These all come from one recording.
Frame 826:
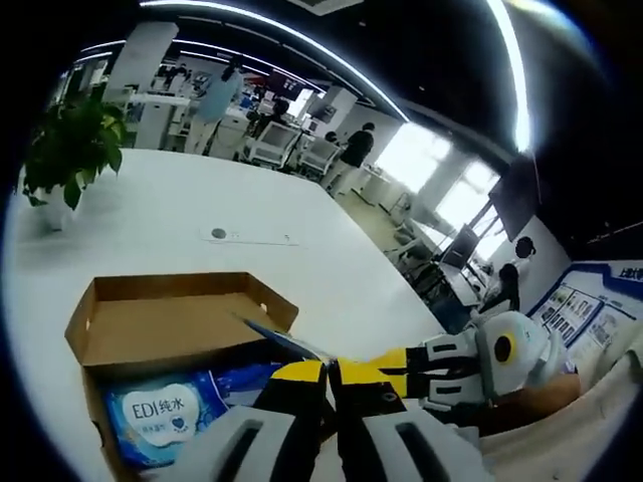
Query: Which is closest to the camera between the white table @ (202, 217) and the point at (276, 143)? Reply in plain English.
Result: I'd say the white table @ (202, 217).
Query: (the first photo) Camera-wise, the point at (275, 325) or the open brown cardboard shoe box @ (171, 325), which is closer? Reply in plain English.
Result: I'd say the open brown cardboard shoe box @ (171, 325).
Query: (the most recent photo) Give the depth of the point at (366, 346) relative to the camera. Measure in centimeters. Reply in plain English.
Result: I'd estimate 46.8 centimeters.
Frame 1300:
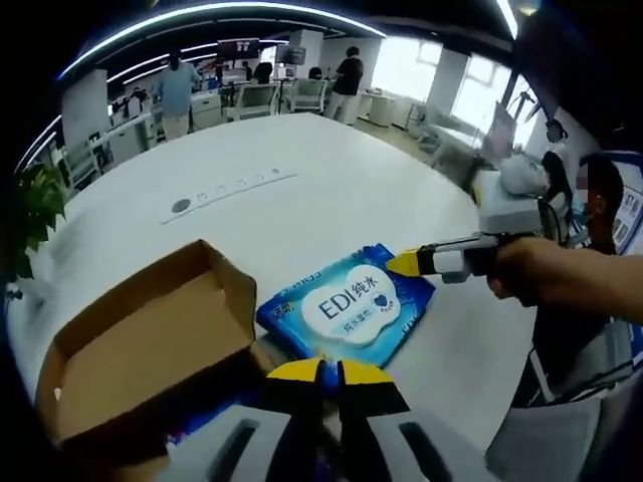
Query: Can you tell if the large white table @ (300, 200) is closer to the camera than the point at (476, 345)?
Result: No
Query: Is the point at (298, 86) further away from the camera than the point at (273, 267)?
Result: Yes
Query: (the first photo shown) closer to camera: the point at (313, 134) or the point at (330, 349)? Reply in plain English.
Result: The point at (330, 349) is the nearer one.
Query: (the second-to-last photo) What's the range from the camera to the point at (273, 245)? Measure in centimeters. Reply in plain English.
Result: It's roughly 56.6 centimeters from the lens.
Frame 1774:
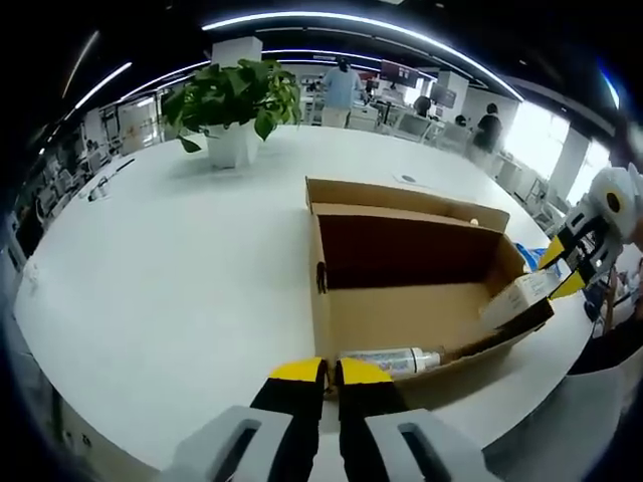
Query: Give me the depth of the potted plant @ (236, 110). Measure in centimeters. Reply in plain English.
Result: I'd say 33.4 centimeters.
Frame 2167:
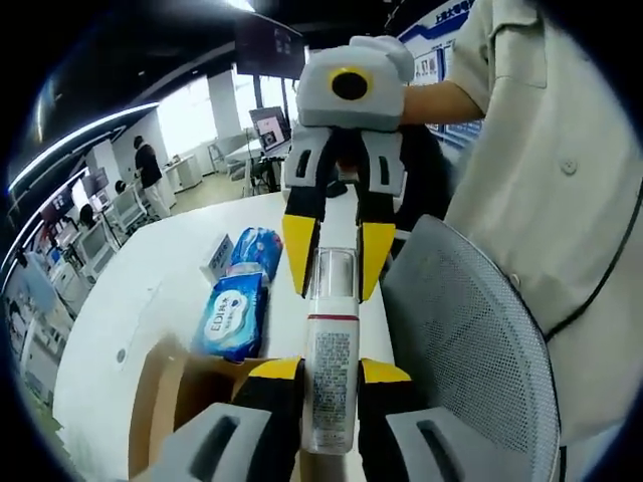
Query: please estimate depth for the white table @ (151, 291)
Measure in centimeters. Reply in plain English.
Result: Approximately 42.8 centimeters.
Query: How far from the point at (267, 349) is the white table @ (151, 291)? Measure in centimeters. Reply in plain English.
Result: Around 41.8 centimeters.
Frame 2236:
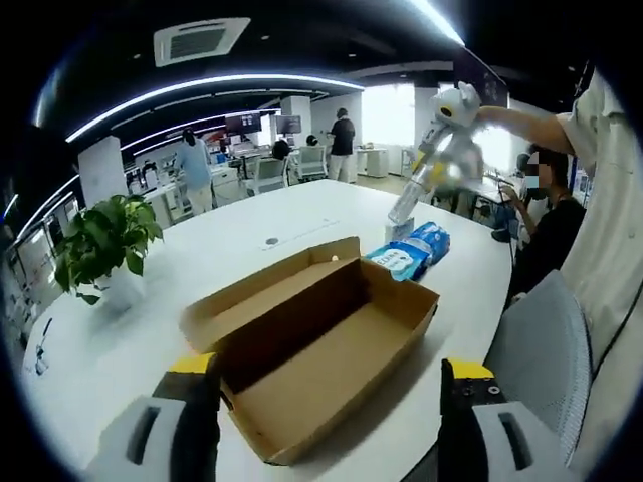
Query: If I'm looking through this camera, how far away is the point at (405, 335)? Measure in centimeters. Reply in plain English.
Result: 32.1 centimeters, roughly.
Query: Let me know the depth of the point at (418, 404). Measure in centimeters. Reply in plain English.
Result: Around 22.1 centimeters.
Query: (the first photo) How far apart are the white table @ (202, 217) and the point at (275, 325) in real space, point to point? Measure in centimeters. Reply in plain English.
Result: Just about 38.7 centimeters.
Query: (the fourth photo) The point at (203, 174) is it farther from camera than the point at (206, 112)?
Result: Yes
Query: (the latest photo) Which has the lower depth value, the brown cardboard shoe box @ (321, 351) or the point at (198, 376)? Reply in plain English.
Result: The point at (198, 376) is in front.
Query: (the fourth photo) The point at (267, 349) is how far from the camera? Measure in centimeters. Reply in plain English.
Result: It's 30.7 centimeters away.
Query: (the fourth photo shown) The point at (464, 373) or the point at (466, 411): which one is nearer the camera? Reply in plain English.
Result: It's the point at (466, 411).
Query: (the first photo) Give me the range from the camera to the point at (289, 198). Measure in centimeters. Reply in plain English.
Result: It's 85.3 centimeters away.
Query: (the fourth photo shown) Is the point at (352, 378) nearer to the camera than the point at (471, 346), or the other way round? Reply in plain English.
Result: The point at (352, 378) is the nearer one.
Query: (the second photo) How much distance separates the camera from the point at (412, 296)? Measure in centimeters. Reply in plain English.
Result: Depth: 22.1 centimeters.
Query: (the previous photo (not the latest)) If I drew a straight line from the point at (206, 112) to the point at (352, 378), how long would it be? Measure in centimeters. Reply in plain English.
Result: ~516.0 centimeters
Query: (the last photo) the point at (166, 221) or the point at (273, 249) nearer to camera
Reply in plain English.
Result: Pretty sure it's the point at (273, 249).
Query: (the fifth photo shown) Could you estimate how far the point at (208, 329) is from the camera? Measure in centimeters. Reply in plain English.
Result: Depth: 27.4 centimeters.
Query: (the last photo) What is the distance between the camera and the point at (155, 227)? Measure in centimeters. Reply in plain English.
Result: The camera is 42.9 centimeters from the point at (155, 227).
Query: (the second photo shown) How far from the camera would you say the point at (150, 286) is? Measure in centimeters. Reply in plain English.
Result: Close to 17.7 centimeters.
